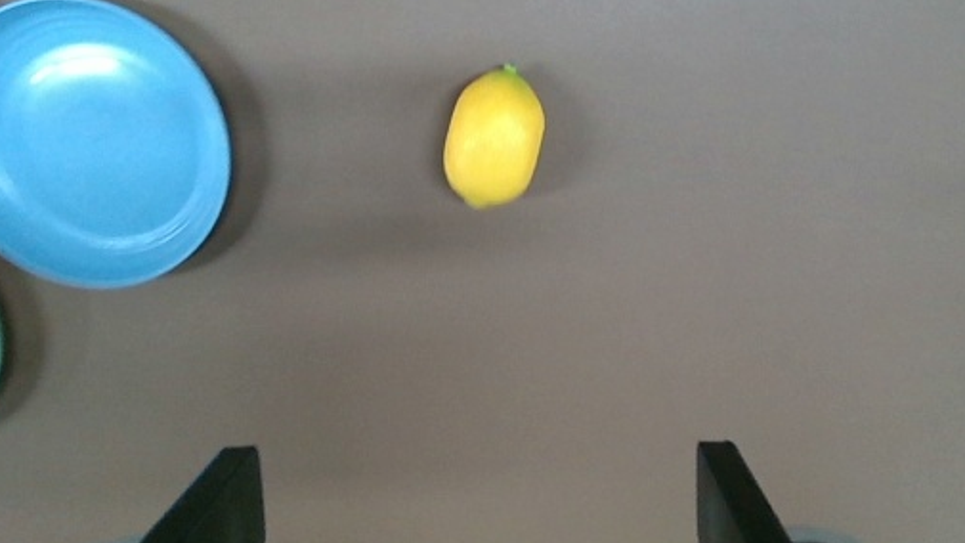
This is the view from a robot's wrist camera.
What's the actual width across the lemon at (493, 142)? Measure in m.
My estimate is 0.059 metres.

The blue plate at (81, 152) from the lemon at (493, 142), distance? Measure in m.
Around 0.301 metres, point to point.

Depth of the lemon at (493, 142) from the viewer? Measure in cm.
It's roughly 45.1 centimetres from the lens.

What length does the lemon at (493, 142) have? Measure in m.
Roughly 0.095 metres at its longest.

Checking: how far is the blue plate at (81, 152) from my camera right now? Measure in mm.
516 millimetres.

